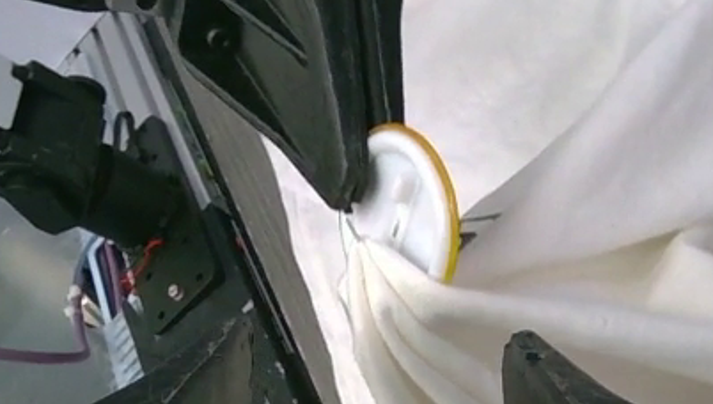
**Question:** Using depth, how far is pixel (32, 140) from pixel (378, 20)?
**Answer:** 35.4 cm or so.

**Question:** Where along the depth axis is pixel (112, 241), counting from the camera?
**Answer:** Its depth is about 56.5 cm.

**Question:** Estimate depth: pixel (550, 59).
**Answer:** 42.1 cm.

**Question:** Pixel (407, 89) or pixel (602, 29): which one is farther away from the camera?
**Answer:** Pixel (407, 89) is further away.

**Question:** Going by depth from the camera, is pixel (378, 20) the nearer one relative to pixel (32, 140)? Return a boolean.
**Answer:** True

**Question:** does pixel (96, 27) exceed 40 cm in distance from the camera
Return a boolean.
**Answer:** True

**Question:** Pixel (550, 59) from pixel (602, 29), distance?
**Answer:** Roughly 3.1 cm in a straight line.

